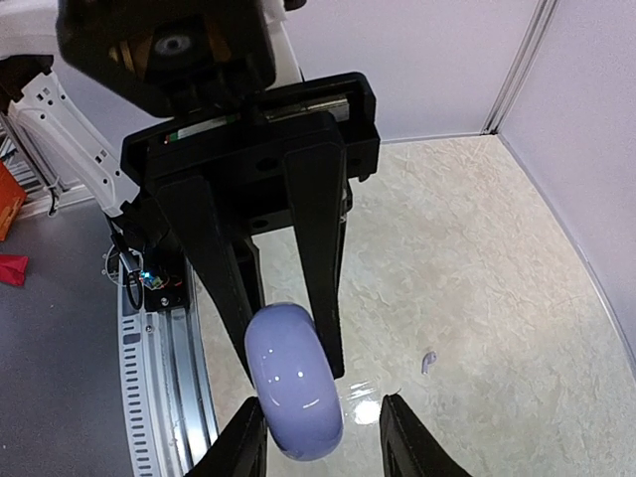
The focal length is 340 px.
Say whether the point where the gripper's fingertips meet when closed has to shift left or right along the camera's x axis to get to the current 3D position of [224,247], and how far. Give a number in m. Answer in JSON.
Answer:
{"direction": "left", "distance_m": 0.032}

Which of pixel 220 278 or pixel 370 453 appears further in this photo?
pixel 370 453

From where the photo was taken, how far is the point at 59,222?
51.7 centimetres

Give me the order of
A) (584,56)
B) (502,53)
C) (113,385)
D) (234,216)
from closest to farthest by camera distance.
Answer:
(234,216) < (113,385) < (584,56) < (502,53)

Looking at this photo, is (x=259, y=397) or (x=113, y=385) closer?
(x=259, y=397)

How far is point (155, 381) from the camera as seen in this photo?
0.39 metres

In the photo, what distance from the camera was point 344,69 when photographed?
1.814 feet

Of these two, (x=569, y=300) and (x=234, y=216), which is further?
(x=569, y=300)

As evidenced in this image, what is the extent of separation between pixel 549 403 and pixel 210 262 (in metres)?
0.54

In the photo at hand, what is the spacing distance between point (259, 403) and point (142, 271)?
1.341 ft

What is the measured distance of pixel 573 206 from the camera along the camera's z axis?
57.4cm

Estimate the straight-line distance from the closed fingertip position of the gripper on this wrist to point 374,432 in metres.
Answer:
0.35

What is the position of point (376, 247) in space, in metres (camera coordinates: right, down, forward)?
(0.089, 0.017, 0.531)

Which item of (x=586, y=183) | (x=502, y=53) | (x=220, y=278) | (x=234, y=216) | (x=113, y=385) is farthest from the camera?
(x=502, y=53)

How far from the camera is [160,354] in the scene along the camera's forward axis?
1.358ft

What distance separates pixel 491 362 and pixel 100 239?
0.66 metres

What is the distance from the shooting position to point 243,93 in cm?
7.4

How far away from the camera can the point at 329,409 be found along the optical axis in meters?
0.08

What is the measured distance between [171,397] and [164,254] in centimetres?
19.9

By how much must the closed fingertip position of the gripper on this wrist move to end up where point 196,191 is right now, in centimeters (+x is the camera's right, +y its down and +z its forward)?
(-4.1, -6.8, 1.1)

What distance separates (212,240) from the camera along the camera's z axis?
0.11 meters

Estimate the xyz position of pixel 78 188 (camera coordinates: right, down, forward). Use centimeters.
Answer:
(-48.3, -9.8, 55.5)

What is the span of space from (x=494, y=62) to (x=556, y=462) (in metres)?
0.77

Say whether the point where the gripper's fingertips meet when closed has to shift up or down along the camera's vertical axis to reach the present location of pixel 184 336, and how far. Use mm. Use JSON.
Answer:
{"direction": "down", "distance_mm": 85}

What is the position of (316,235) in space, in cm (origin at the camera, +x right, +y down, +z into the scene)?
(-0.1, -0.1, 10.6)

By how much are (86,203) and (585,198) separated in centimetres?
99.0

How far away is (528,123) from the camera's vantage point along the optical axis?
0.65m
